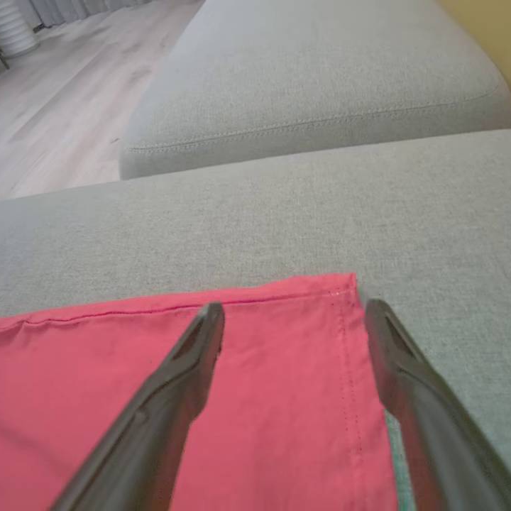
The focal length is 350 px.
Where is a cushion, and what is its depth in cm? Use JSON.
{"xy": [299, 75], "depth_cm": 46.4}
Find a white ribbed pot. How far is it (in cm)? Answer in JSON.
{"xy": [21, 37], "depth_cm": 243.6}
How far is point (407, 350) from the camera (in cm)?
8.8
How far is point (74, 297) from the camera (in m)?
0.23
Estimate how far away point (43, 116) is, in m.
1.57
